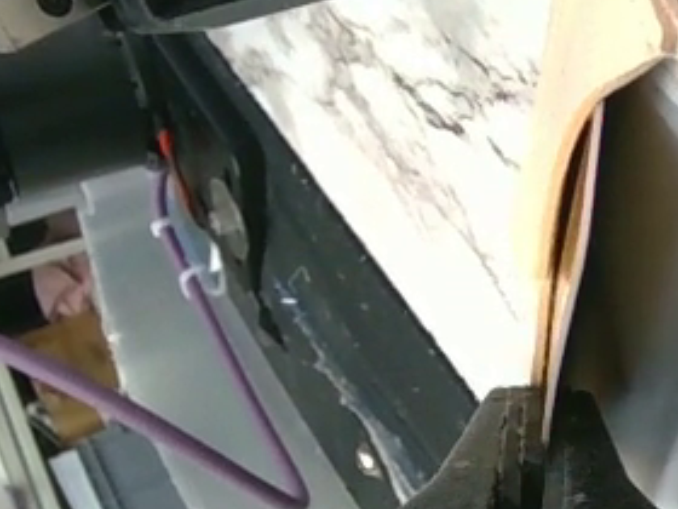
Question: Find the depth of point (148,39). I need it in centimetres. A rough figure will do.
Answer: Looks like 41 cm.

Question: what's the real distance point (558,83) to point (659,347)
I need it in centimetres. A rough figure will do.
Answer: The distance is about 4 cm.

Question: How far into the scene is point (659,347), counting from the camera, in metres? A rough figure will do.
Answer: Estimated at 0.15 m.

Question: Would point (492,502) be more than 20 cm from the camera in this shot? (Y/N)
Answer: N

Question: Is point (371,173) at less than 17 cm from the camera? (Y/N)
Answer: N

